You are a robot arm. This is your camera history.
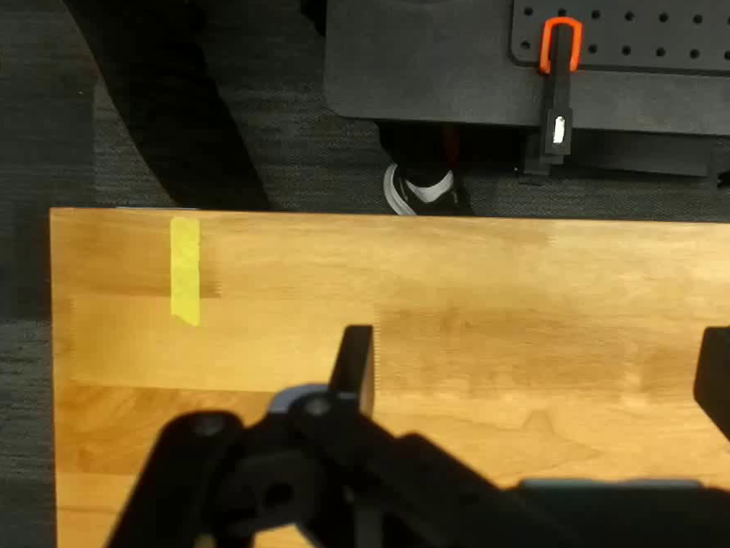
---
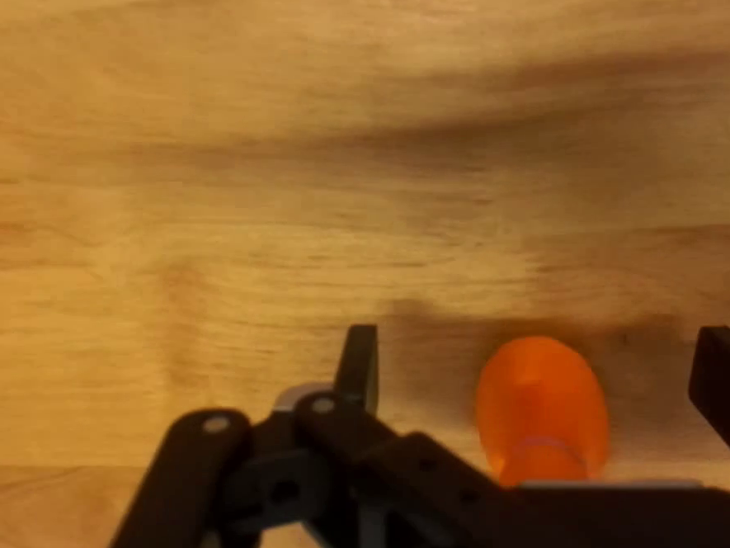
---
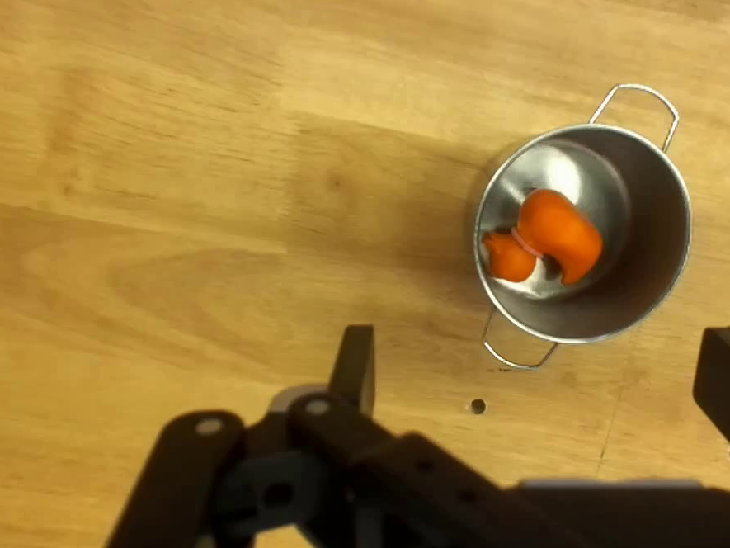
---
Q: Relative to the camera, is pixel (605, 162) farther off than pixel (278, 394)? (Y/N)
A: N
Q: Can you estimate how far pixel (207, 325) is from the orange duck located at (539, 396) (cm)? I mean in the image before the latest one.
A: about 11.0 cm
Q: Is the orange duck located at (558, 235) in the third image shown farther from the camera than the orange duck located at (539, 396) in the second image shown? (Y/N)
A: Y
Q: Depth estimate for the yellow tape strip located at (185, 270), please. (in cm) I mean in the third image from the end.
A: about 52.7 cm
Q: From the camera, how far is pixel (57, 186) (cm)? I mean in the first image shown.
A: about 140.2 cm
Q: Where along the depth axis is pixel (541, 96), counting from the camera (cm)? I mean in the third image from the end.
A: about 47.9 cm
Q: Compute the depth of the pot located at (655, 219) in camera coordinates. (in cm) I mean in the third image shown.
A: about 27.7 cm
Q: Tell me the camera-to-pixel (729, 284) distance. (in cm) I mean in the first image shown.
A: about 46.2 cm
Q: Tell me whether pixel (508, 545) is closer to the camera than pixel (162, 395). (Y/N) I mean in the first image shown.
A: Y
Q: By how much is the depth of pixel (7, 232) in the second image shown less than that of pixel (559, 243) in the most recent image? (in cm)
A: 7.4 cm
